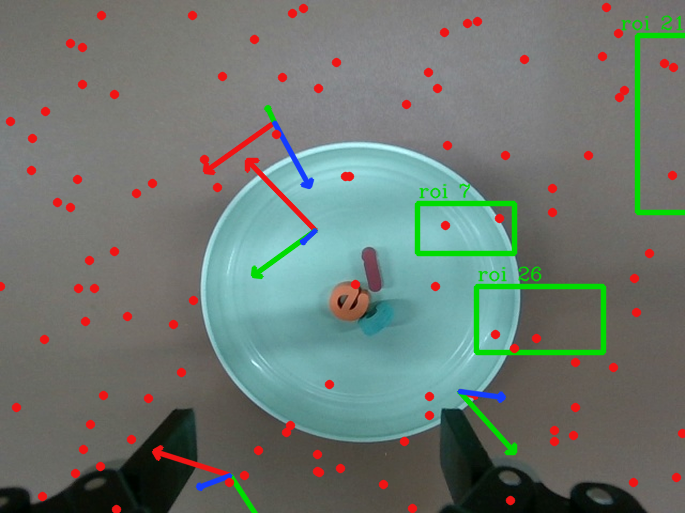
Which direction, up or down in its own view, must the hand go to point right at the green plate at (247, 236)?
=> Move up in the image.
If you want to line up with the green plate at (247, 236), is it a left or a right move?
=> Left, I think.
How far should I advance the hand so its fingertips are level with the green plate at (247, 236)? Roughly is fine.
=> About 0.11 m.
